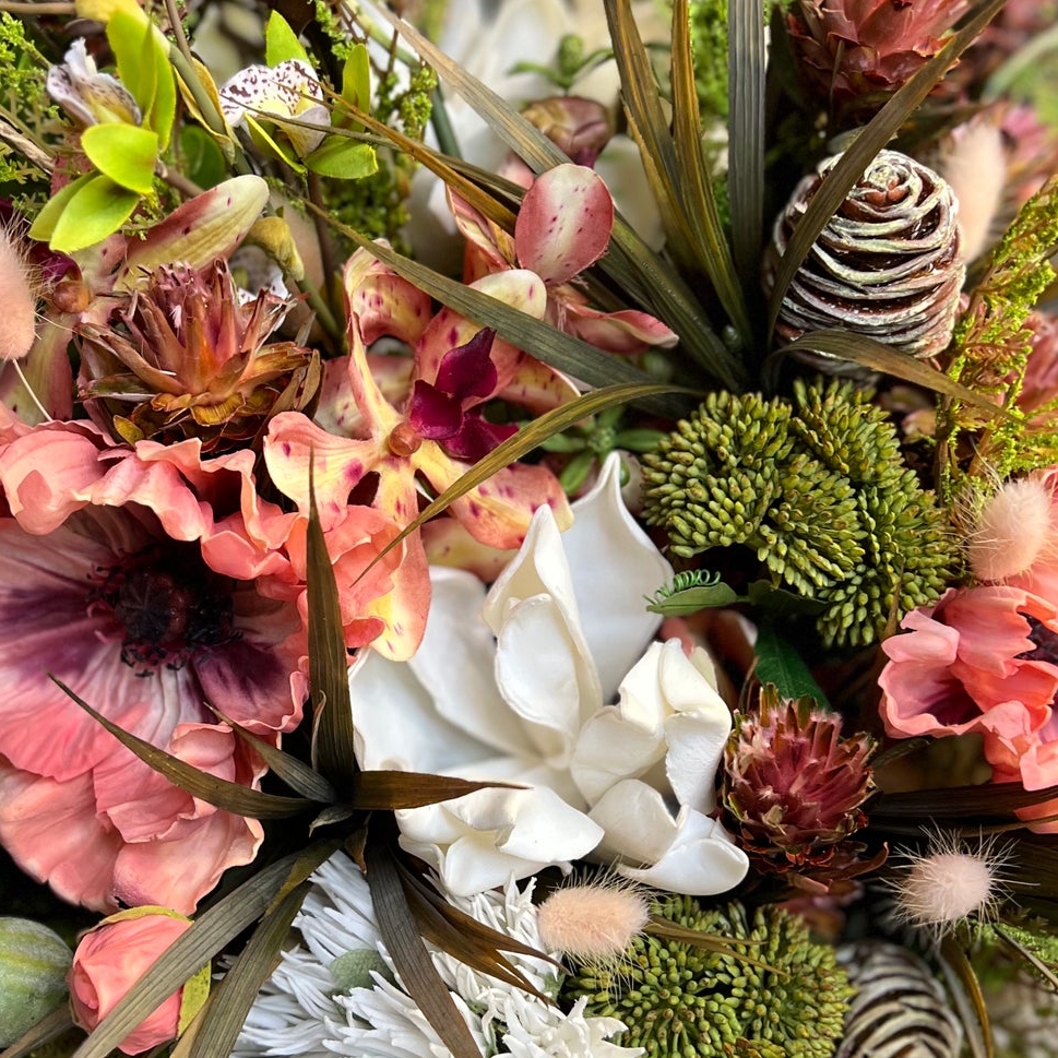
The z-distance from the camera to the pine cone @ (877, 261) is 0.467 m.
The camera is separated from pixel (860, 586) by 0.478 m.
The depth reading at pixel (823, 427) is 0.484 m.
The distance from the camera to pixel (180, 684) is 0.502 m.
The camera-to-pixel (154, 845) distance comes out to 0.474 m.
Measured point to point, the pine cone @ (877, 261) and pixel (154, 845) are 0.220 m apart.
